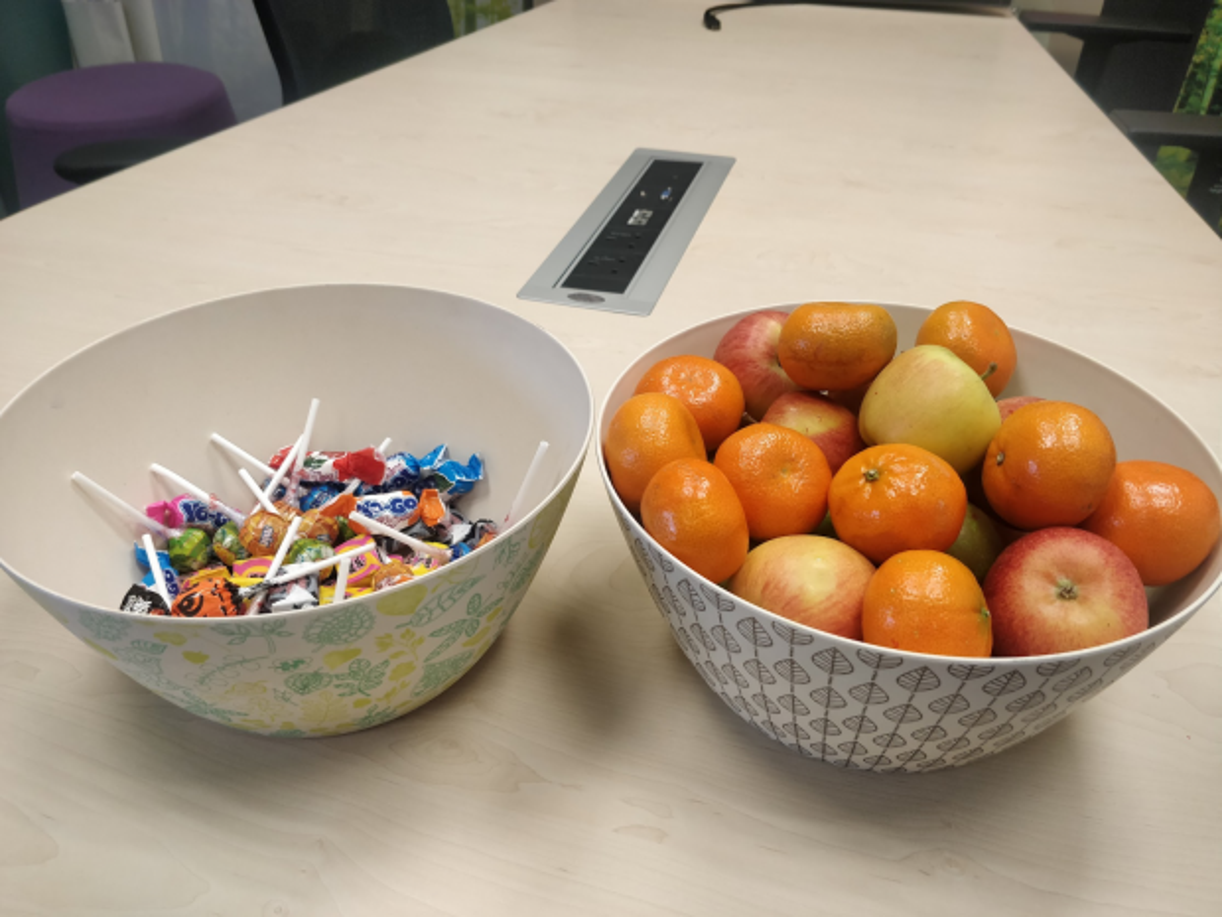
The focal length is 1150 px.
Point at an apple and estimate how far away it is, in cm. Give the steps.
Position in the image: (1063, 594)
Opposite edges: (986, 602), (1142, 588)
Span in the image = √((1142 − 986)² + (602 − 588)²) = 157 px
Actual span ≈ 6.8 cm
Depth = focal length × actual span ÷ span in the image = 1150 × 6.8 ÷ 157 = 49.8 cm
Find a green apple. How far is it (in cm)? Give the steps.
Position in the image: (931, 407)
Opposite edges: (870, 385), (998, 428)
Span in the image = √((998 − 870)² + (428 − 385)²) = 135 px
Actual span ≈ 6.7 cm
Depth = focal length × actual span ÷ span in the image = 1150 × 6.7 ÷ 135 = 57.1 cm
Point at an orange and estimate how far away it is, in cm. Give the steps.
Position in the image: (1049, 466)
Opposite edges: (994, 507), (1102, 423)
Span in the image = √((1102 − 994)² + (507 − 423)²) = 137 px
Actual span ≈ 6.3 cm
Depth = focal length × actual span ÷ span in the image = 1150 × 6.3 ÷ 137 = 52.9 cm
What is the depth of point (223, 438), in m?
0.717
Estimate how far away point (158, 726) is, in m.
0.581
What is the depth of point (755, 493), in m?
0.546
